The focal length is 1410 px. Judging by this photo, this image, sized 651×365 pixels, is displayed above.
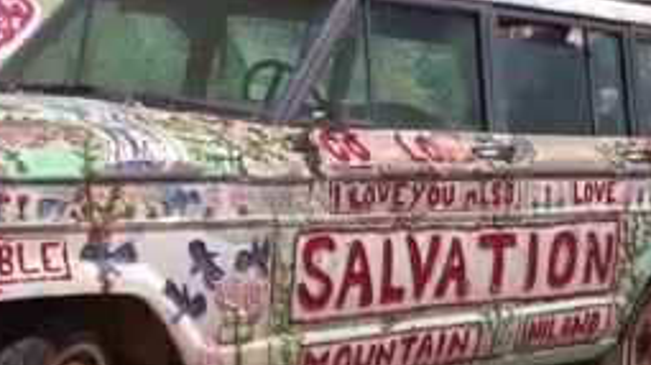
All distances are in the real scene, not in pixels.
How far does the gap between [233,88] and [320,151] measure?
38cm

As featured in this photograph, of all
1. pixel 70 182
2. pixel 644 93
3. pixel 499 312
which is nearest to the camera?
pixel 70 182

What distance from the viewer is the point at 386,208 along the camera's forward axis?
4631 mm

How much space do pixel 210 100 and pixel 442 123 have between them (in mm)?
951

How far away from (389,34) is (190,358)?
4.81 feet

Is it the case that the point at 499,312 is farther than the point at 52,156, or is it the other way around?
the point at 499,312

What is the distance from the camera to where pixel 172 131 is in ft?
13.4

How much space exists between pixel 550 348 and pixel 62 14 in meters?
2.24

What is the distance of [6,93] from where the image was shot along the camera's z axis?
460cm

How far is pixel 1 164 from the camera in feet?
11.5

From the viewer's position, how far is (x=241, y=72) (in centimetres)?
459

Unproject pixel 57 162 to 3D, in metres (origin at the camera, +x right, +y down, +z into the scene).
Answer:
(-0.70, -0.05, 3.63)

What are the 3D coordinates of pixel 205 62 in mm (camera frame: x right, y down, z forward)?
(-399, -398, 4650)

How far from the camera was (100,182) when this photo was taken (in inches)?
146

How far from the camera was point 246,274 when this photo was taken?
413cm

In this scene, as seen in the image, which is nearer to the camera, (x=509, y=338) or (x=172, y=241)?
(x=172, y=241)

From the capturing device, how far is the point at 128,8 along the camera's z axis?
4.94 meters

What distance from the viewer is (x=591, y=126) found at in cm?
576

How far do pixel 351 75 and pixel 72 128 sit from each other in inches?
45.4

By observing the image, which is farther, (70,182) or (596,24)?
(596,24)

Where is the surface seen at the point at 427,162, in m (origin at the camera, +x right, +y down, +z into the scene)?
(0.34, -0.07, 4.79)

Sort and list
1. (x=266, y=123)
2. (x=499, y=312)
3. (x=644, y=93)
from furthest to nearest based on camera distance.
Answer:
(x=644, y=93) > (x=499, y=312) > (x=266, y=123)

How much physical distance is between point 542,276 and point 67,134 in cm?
224
